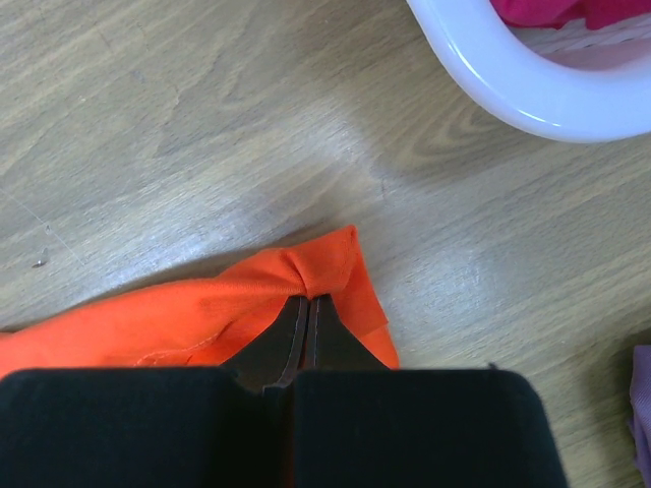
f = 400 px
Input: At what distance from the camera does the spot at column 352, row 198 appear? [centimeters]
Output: 18.6 cm
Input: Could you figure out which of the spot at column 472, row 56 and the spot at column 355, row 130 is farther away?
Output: the spot at column 355, row 130
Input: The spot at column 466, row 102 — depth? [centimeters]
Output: 17.9 cm
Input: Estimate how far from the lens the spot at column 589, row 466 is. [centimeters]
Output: 20.5 cm
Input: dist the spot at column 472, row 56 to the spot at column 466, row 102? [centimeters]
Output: 11.2 cm
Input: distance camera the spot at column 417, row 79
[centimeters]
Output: 17.8 cm
